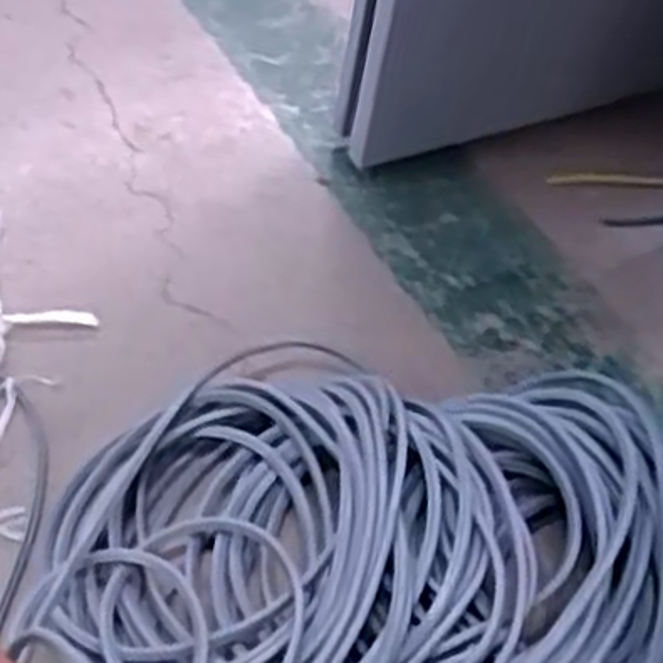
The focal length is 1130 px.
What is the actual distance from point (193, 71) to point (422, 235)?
0.319 metres

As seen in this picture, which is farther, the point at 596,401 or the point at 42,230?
the point at 42,230

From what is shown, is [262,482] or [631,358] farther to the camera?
[631,358]

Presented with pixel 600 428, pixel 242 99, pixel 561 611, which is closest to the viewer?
pixel 561 611

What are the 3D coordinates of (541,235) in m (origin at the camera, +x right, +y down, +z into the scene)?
(0.181, -0.084, 1.000)

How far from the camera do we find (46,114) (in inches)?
42.39

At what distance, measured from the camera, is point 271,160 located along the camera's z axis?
1.051m

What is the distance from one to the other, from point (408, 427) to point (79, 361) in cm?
27.2

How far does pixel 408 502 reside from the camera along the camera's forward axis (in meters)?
0.752

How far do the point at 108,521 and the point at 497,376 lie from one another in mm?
316

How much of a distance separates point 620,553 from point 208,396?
0.298 m

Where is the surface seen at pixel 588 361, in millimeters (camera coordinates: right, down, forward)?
(195, 22, 885)

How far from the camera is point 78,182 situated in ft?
3.369

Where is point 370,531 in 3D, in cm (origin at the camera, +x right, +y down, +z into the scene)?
(2.4, 12.7, 73.4)

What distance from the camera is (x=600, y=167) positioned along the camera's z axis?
1050mm

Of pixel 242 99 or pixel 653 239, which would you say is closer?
pixel 653 239

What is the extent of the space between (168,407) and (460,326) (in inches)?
9.79

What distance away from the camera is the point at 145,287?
0.926 meters

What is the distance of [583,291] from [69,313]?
424 mm

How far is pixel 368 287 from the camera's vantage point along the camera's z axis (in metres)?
0.946

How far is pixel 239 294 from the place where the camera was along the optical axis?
36.50 inches

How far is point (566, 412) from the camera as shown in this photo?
2.620 ft

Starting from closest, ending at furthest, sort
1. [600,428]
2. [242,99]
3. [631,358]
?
[600,428] → [631,358] → [242,99]
